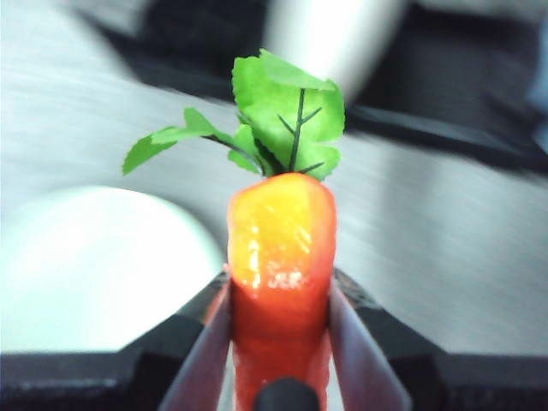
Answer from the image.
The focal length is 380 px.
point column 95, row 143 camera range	13.1 inches
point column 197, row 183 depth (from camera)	11.5 inches
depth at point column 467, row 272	8.7 inches
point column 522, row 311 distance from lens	8.2 inches
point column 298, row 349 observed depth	4.4 inches
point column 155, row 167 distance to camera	12.1 inches
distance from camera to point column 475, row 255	8.8 inches
